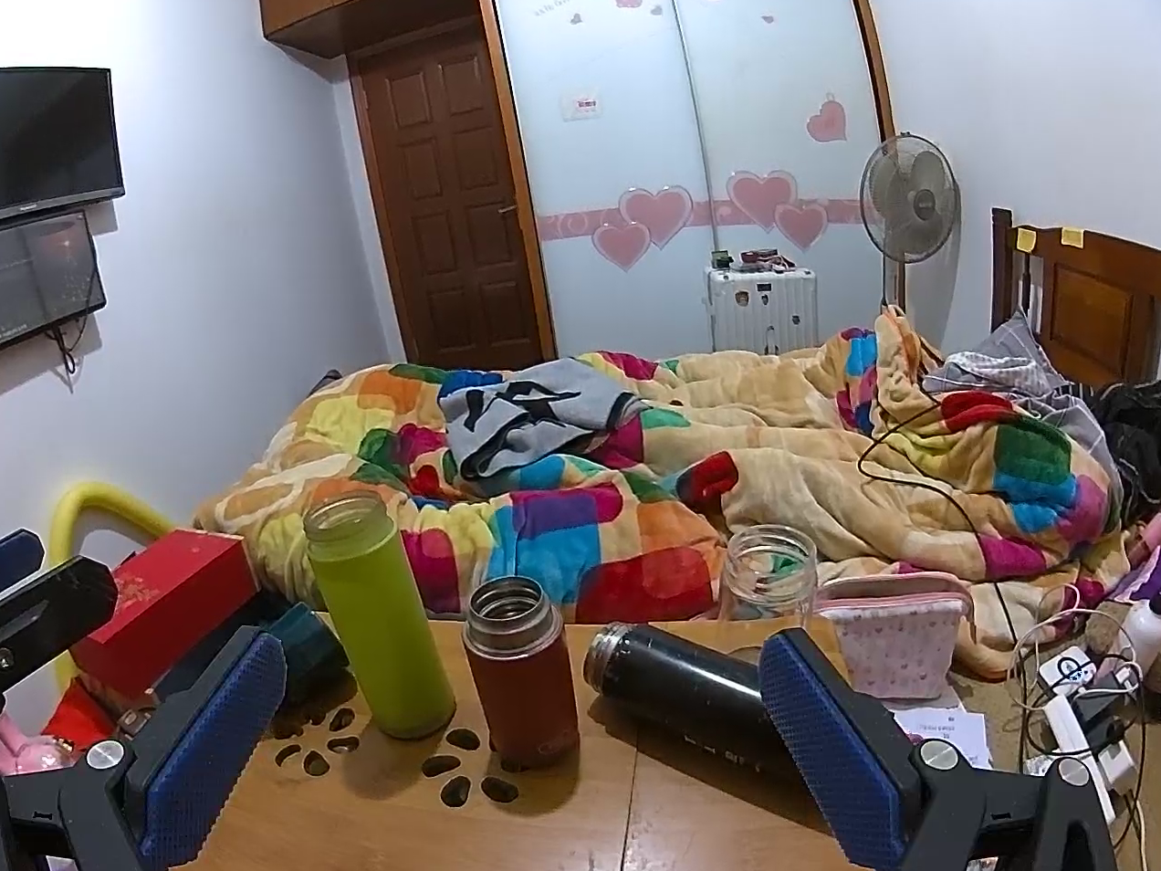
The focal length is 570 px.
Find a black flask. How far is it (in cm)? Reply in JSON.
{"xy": [690, 697], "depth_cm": 31.8}
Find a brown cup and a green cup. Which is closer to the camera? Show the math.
Brown cup: at (520, 675), depth ~ 30.9 cm
Green cup: at (377, 618), depth ~ 34.2 cm
Depths: 30.9 < 34.2
Closer to the camera: brown cup
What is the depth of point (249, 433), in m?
1.918
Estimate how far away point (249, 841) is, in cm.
30.0
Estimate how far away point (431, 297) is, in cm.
292.2
